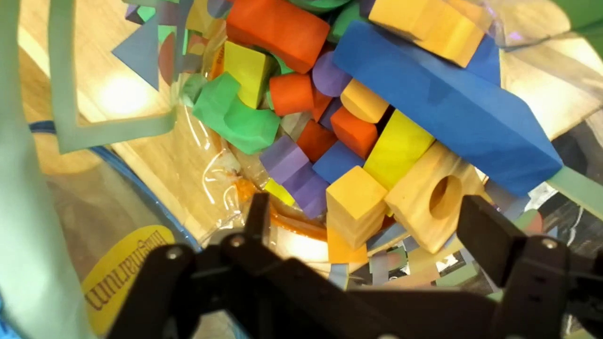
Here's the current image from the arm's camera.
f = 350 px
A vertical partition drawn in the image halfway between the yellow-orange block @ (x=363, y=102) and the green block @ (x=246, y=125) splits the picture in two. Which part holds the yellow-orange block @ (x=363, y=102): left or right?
right
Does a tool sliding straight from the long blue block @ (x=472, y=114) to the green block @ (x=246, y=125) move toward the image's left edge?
yes
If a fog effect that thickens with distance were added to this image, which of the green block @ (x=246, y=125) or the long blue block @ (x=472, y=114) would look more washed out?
the green block
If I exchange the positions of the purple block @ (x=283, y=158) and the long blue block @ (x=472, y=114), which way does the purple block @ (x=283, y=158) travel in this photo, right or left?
right
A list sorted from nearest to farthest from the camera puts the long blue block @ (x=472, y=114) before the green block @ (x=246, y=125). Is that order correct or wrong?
correct
